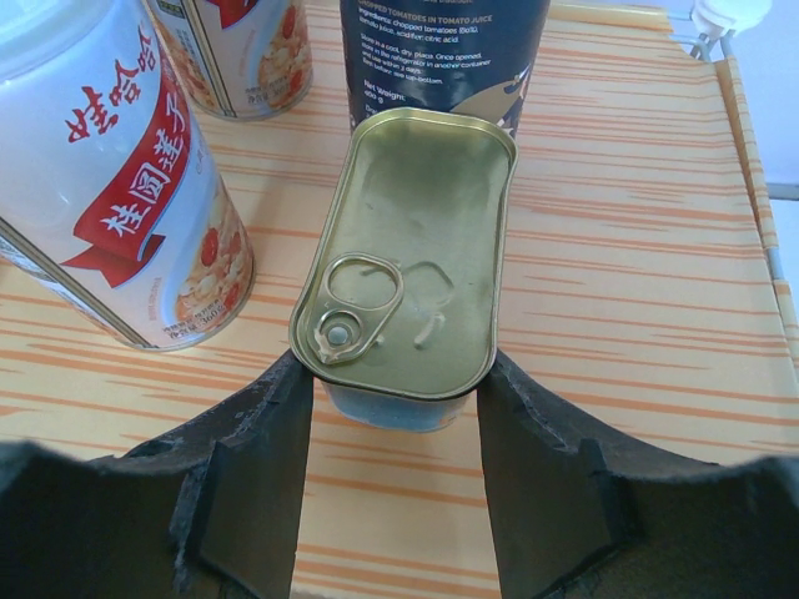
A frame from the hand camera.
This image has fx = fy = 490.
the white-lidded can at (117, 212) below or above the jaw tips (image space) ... above
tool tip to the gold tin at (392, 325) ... 2.0 cm
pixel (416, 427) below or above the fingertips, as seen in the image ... below
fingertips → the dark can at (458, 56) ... 9.4 cm
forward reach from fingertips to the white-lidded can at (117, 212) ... 1.1 cm
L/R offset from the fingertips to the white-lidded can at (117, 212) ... left: 6.8 cm
